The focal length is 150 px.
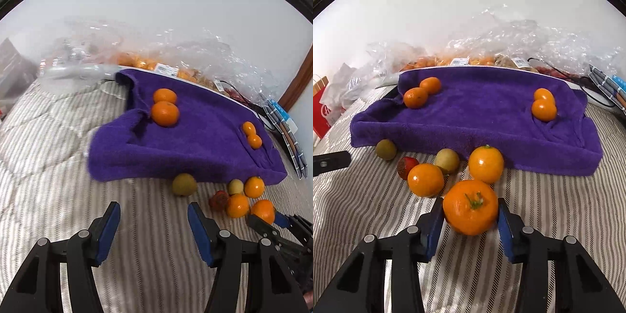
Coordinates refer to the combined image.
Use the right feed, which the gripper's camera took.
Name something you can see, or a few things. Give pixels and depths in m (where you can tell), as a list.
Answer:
- orange (470,207): 0.092 m
- red paper bag (316,108)
- purple towel (479,118): 0.202 m
- striped bedcover (575,216): 0.108 m

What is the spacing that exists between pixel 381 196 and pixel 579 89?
0.374m

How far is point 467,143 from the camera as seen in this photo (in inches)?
5.65

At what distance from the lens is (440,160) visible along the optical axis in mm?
141

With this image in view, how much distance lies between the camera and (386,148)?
6.28 inches

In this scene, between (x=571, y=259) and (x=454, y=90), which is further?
(x=454, y=90)

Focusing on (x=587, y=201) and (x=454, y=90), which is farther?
(x=454, y=90)

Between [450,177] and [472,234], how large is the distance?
68 millimetres

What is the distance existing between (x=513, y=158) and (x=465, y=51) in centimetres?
37.1

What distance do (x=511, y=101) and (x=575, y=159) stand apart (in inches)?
5.70

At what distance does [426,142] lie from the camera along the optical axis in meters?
0.159

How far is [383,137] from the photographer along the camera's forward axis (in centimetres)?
17.5

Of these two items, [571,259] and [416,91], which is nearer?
[571,259]

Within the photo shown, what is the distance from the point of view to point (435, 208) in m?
0.095

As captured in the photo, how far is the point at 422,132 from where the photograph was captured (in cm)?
15.1

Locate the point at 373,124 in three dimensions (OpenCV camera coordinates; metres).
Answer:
(-0.129, -0.045, 0.167)

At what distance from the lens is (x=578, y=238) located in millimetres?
94

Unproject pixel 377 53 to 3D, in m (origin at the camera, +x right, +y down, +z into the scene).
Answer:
(-0.237, -0.271, 0.258)
